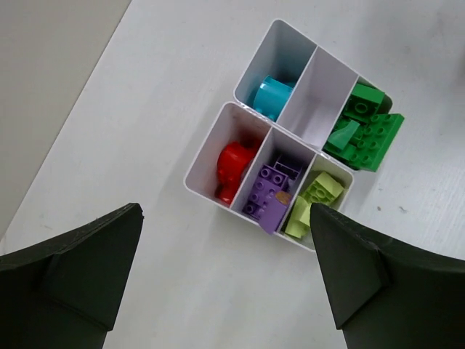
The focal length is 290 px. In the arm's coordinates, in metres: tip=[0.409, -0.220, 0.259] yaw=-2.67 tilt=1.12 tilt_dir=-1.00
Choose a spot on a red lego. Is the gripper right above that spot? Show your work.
Red lego: at (235, 158)
Going straight down, the gripper lands at: (256, 224)
Error right in the image ≈ -0.024 m
Error up in the image ≈ 0.073 m
Image right, in the arm's axes = (cos(yaw), sin(yaw)) = (cos(-2.67), sin(-2.67)) = (-0.891, -0.454)
Image up, in the arm's axes = (-sin(yaw), cos(yaw)) = (0.454, -0.891)
Move = error right × image right + error up × image up = -0.024 × (-0.891, -0.454) + 0.073 × (0.454, -0.891) = (0.055, -0.054) m
Target = tip + move = (0.409, -0.220) + (0.055, -0.054) = (0.464, -0.274) m
Distance to move = √(0.055² + (-0.054)²) = 0.077 m
Lined up (within 0.02 m)? 0.077 ≥ 0.02, so no
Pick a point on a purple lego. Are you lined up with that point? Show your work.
Purple lego: at (270, 219)
Going straight down, the gripper lands at: (256, 224)
Error right in the image ≈ 0.014 m
Error up in the image ≈ 0.004 m
Image right, in the arm's axes = (cos(yaw), sin(yaw)) = (cos(-2.67), sin(-2.67)) = (-0.891, -0.454)
Image up, in the arm's axes = (-sin(yaw), cos(yaw)) = (0.454, -0.891)
Move = error right × image right + error up × image up = 0.014 × (-0.891, -0.454) + 0.004 × (0.454, -0.891) = (-0.011, -0.010) m
Target = tip + move = (0.409, -0.220) + (-0.011, -0.010) = (0.398, -0.230) m
Distance to move = √((-0.011)² + (-0.010)²) = 0.015 m
Lined up (within 0.02 m)? 0.015 < 0.02, so yes
